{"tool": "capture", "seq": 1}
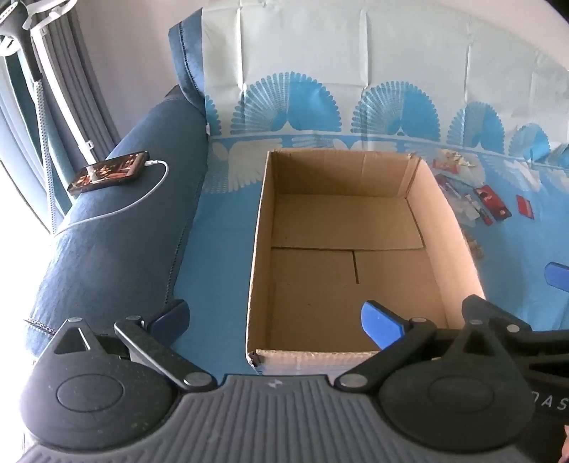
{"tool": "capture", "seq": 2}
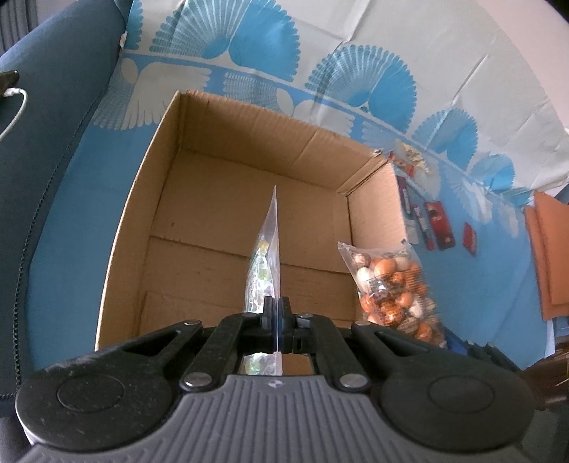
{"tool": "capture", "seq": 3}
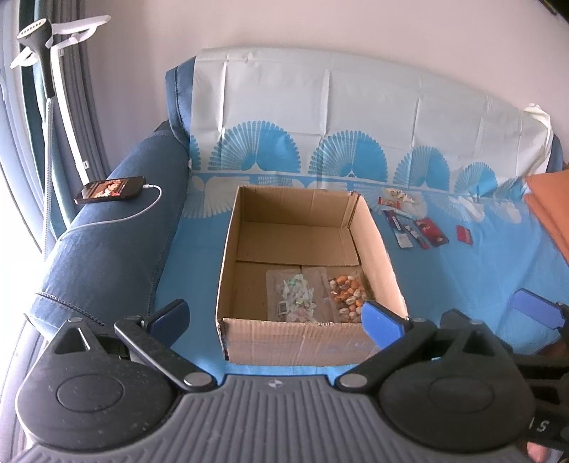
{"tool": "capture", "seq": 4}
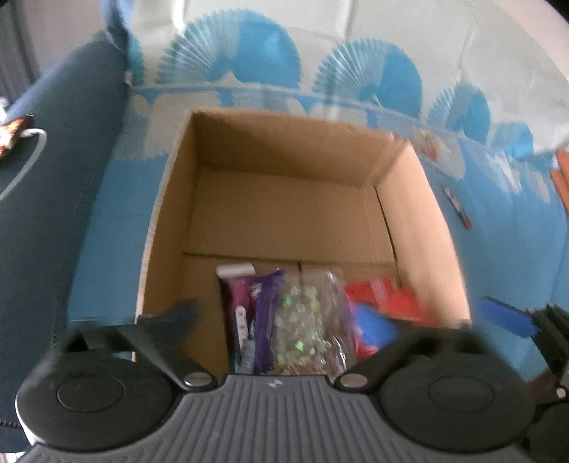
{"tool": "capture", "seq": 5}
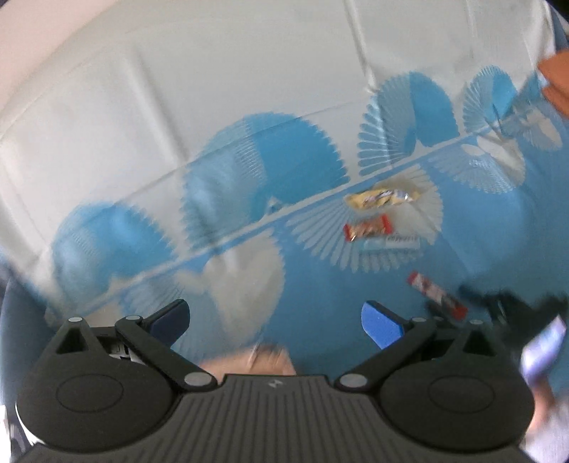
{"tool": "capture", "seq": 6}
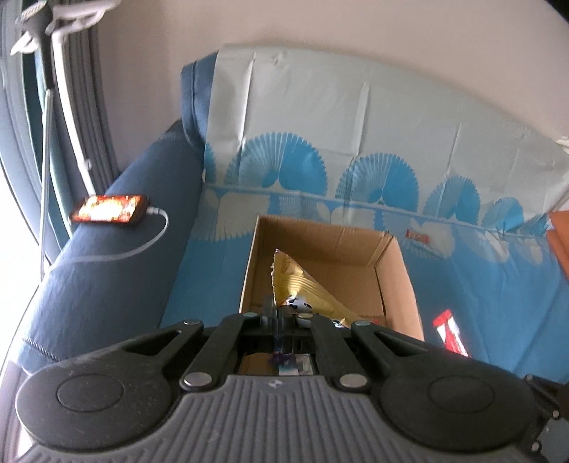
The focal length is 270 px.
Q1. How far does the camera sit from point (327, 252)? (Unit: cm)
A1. 55.6 cm

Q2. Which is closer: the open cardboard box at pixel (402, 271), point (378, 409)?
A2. Point (378, 409)

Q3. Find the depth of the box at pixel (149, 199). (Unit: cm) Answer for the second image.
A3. 24.7 cm

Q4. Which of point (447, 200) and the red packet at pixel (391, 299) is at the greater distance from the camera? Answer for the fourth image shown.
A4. Point (447, 200)

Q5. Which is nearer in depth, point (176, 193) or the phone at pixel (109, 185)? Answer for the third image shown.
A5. The phone at pixel (109, 185)

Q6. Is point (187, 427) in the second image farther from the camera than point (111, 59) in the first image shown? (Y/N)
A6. N

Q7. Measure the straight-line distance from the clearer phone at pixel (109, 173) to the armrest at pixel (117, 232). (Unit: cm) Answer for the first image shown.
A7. 13.2 cm

